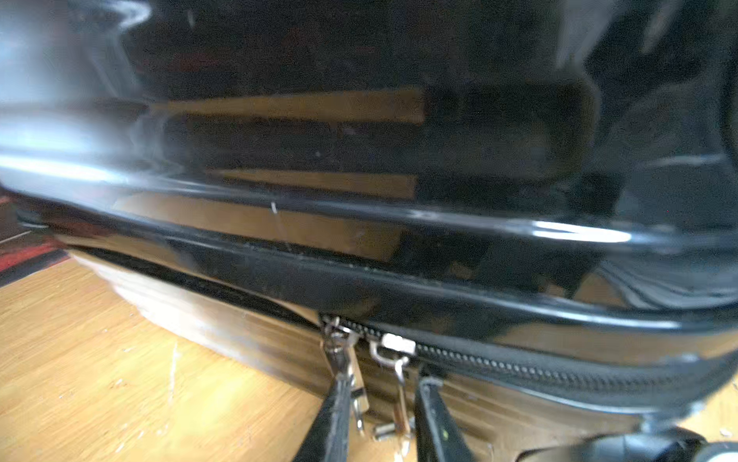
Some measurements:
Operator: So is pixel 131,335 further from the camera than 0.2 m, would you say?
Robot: yes
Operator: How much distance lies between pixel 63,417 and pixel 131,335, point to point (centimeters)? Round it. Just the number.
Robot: 6
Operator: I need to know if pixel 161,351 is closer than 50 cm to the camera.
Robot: yes
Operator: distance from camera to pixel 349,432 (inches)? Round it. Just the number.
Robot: 6
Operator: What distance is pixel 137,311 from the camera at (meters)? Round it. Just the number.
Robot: 0.27
